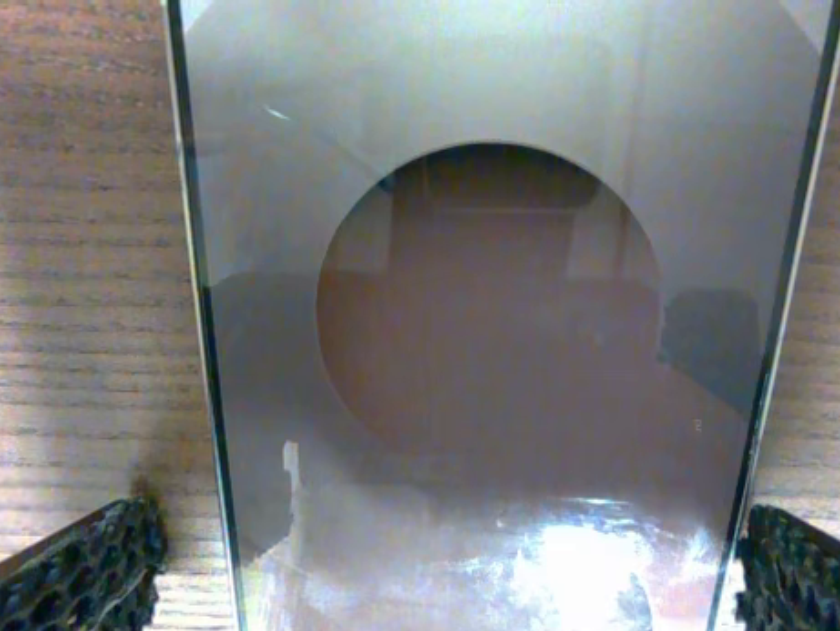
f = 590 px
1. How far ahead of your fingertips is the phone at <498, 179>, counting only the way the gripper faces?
0.8 centimetres
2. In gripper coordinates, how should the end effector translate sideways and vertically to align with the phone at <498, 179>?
0.5 centimetres right and 5.5 centimetres up
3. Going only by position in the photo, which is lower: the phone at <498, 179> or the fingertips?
the fingertips
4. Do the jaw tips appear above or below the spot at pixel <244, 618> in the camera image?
above
